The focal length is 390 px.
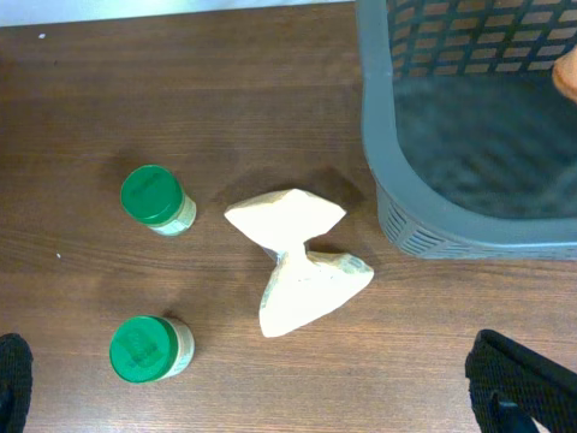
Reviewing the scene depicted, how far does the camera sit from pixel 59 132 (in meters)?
0.576

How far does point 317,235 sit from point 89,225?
31.5cm

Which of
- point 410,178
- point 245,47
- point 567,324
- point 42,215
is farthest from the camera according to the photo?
point 245,47

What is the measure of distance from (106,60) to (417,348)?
2.005 feet

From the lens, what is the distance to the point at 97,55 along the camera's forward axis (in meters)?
0.612

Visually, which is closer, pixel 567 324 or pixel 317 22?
pixel 567 324

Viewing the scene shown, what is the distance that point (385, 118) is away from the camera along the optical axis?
0.217 metres

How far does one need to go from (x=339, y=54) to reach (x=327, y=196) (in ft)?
0.723

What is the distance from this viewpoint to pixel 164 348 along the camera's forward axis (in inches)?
15.32

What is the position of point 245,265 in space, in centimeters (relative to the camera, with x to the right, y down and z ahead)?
(-5.4, 6.1, 49.0)

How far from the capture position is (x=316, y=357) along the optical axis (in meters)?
0.450

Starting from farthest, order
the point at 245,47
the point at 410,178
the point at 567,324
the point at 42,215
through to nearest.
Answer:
the point at 245,47 → the point at 42,215 → the point at 567,324 → the point at 410,178

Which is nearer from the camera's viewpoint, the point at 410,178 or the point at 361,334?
the point at 410,178

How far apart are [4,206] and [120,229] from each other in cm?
19.1

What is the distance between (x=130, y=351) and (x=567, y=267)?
49.3cm

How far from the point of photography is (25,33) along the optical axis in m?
0.641

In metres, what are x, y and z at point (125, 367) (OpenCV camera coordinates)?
(-0.165, 0.152, 0.386)

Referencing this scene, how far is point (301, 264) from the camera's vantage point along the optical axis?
16.57 inches

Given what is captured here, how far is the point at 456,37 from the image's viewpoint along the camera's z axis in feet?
1.474

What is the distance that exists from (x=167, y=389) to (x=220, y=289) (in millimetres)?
131

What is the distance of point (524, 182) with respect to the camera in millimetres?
459

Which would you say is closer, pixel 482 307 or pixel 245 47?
pixel 482 307

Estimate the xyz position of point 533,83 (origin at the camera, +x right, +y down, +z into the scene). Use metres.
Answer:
(0.305, -0.166, 0.494)
